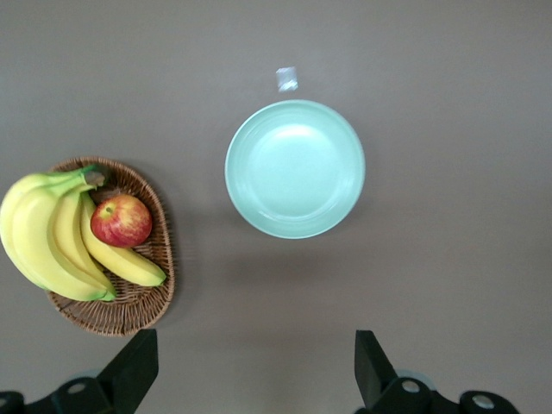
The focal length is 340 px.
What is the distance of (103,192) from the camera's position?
0.499 metres

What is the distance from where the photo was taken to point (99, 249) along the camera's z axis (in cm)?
47.4

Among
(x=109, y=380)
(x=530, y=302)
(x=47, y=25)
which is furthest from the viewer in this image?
(x=530, y=302)

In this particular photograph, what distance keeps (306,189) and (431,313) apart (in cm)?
29.3

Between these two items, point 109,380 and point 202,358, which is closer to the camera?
point 109,380

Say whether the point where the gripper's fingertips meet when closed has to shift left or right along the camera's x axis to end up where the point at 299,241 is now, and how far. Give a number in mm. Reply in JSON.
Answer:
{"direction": "right", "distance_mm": 43}

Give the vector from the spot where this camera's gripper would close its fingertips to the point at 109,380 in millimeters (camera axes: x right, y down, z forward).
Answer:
(-47, -4, -52)

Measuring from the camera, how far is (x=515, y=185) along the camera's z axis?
19.67 inches

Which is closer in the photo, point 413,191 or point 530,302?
point 413,191

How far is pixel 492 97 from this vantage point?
47.4 centimetres

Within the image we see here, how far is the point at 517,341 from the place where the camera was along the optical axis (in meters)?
0.553

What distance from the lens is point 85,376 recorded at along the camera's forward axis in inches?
22.62

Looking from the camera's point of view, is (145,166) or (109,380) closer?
(109,380)

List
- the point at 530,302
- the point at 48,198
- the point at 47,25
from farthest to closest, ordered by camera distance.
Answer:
the point at 530,302
the point at 47,25
the point at 48,198

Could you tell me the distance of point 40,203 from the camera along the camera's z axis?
1.339ft

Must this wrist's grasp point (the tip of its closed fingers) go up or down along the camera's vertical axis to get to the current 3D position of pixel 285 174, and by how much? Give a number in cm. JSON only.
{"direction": "up", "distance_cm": 11.6}

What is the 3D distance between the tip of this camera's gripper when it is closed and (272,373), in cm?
46.1

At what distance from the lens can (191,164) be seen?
498mm

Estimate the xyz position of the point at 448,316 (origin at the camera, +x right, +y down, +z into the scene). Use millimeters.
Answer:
(280, 173, 545)

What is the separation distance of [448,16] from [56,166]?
1.902 ft

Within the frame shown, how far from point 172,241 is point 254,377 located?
27.5 centimetres

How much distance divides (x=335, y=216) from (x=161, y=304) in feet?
0.976

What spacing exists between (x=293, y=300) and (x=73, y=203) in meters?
0.350

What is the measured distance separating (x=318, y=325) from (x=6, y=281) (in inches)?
20.24

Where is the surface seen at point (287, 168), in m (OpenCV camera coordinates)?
(0.013, -0.062, 0.495)

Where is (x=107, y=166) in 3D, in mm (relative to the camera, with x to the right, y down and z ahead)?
(-241, -63, 468)

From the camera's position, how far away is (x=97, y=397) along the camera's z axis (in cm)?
9.9
